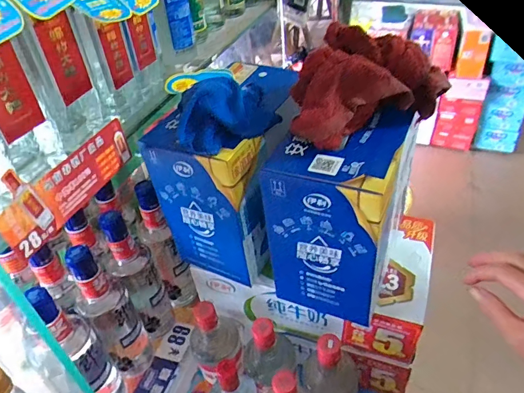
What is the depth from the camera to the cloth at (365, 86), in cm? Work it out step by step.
Opposite edges: (294, 86), (451, 86)
Real size across the view ≈ 17.7 cm
Apparent size = 451 − 294 = 157 px
Focal length ≈ 420 px
Depth = focal length × real size / apparent size = 420 × 17.7 / 157 = 47.4 cm
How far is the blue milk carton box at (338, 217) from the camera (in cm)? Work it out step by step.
Opposite edges: (384, 107), (324, 313)
Real size across the view ≈ 27.3 cm
Apparent size = √((384 − 324)² + (313 − 107)²) = 215 px
Depth = focal length × real size / apparent size = 420 × 27.3 / 215 = 53.3 cm
